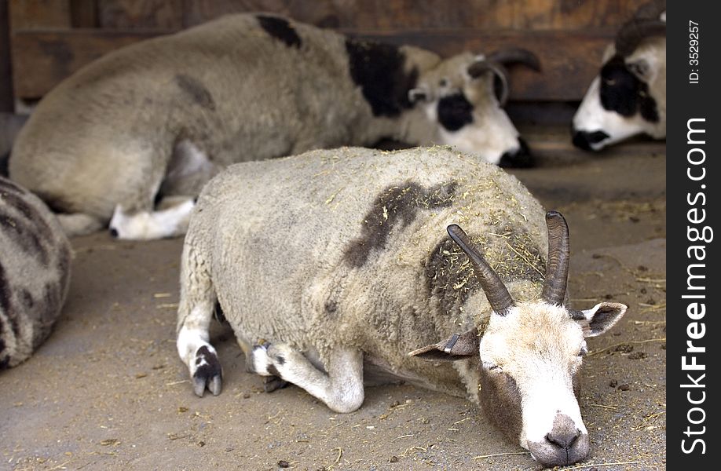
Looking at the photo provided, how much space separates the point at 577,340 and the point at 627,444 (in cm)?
40

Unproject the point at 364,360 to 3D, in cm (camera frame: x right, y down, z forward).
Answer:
(2, 53, 401)

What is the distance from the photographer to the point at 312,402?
13.3 ft

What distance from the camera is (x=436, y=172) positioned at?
3.96 metres

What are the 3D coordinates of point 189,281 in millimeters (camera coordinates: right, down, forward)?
(-869, 234, 4785)

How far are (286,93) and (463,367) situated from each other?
4612mm

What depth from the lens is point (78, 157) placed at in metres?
6.88

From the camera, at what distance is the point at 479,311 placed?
11.1ft

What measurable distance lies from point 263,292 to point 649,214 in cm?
358

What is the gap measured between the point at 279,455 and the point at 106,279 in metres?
2.73

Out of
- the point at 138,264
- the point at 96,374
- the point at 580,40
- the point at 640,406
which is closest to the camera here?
the point at 640,406

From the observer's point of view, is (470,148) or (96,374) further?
(470,148)

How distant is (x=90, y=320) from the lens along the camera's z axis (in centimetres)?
523

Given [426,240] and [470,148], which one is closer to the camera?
[426,240]

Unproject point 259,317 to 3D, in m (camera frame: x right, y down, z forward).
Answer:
(-0.46, 0.38, 4.34)

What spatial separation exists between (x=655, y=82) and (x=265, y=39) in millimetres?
3226

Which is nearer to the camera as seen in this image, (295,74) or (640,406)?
(640,406)

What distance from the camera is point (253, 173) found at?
473 cm

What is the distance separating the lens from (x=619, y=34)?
740cm

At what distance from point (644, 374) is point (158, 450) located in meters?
1.98

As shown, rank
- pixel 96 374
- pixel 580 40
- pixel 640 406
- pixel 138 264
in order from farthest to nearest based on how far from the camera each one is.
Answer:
pixel 580 40
pixel 138 264
pixel 96 374
pixel 640 406

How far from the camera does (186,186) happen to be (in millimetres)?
7422

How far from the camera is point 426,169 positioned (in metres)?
3.97
